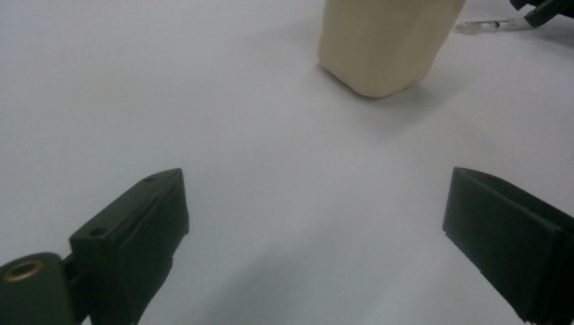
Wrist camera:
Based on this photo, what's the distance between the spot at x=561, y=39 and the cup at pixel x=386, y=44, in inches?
approx. 13.6 in
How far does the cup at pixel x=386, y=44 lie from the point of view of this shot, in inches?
approx. 8.0 in
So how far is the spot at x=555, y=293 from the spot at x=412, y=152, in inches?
approx. 6.2 in
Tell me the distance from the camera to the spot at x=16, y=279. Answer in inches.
approx. 2.1 in
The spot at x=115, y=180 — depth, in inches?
approx. 6.6 in
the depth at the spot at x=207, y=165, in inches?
approx. 7.2 in
